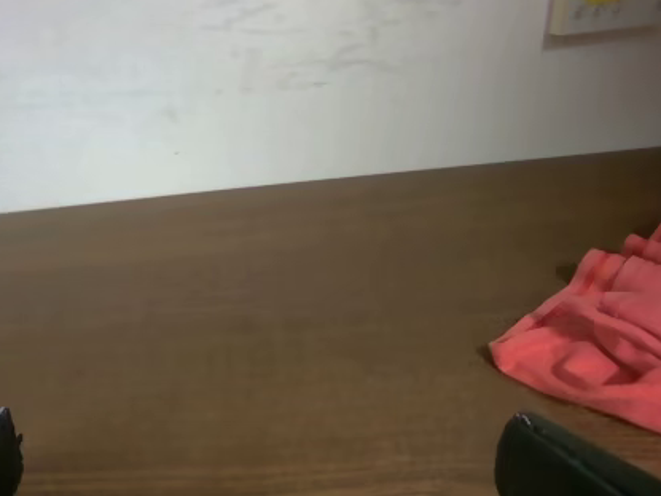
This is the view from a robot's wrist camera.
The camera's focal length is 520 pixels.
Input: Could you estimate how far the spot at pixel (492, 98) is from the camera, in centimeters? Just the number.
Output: 63.8
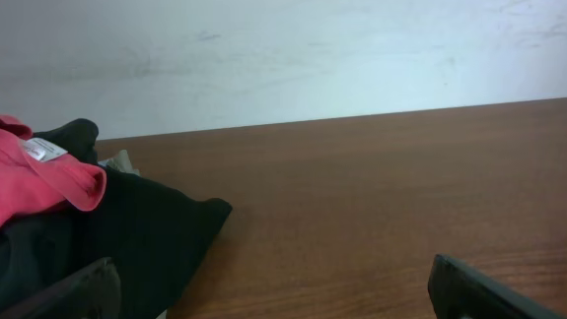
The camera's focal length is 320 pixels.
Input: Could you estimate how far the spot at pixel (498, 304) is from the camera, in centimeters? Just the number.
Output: 6.8
